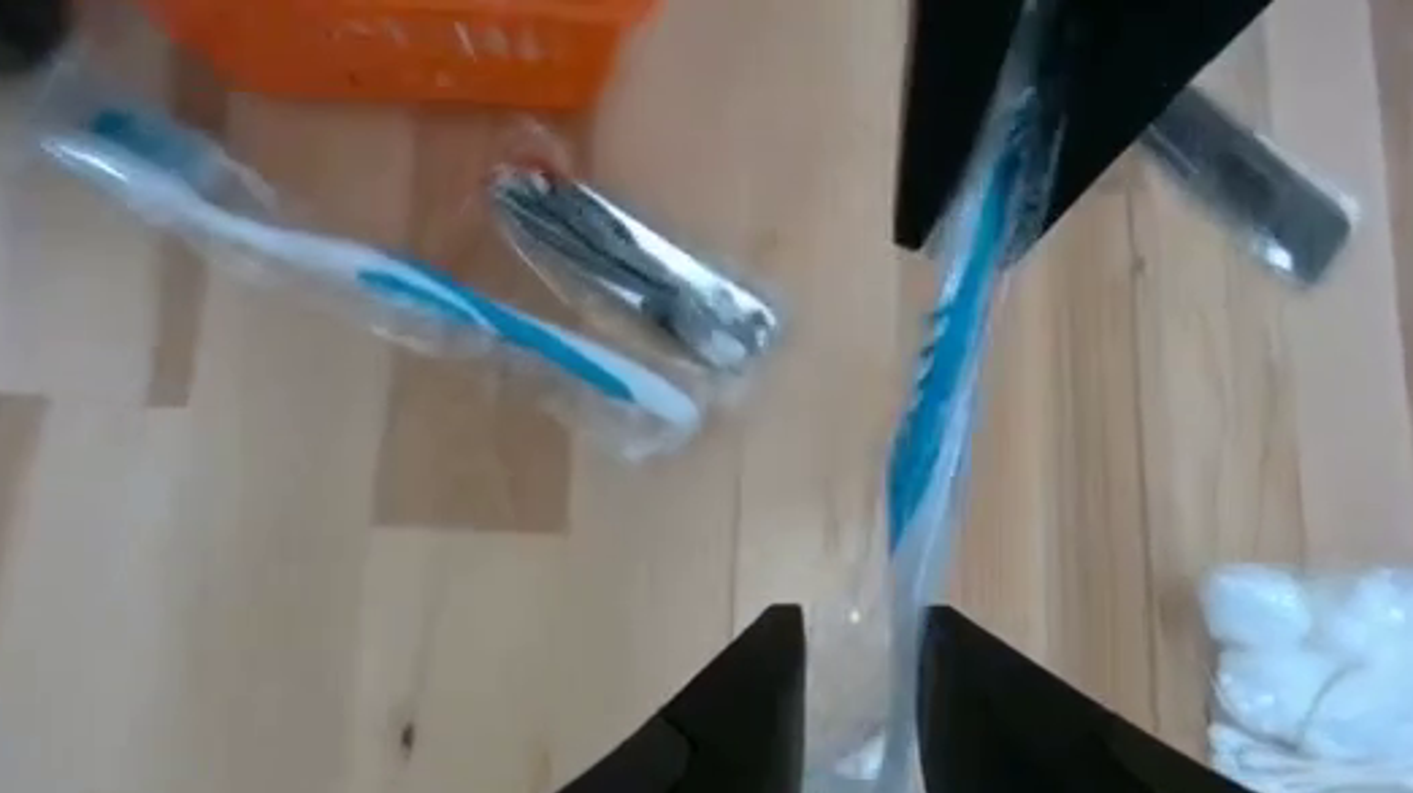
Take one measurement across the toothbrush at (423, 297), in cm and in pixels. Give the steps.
Real span ≈ 16.8 cm
Edge pixels: (45, 140), (700, 412)
Span in pixels = √((700 − 45)² + (412 − 140)²) = 709 px
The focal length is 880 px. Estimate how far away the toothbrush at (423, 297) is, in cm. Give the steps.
Distance = focal length × real span ÷ span in pixels = 880 × 16.8 ÷ 709 = 20.9 cm
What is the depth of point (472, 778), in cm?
20.8
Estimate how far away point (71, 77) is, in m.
0.214
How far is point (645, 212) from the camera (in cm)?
24.0
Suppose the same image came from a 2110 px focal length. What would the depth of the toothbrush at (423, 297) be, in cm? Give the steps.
Distance = focal length × real span ÷ span in pixels = 2110 × 16.8 ÷ 709 = 50.0 cm
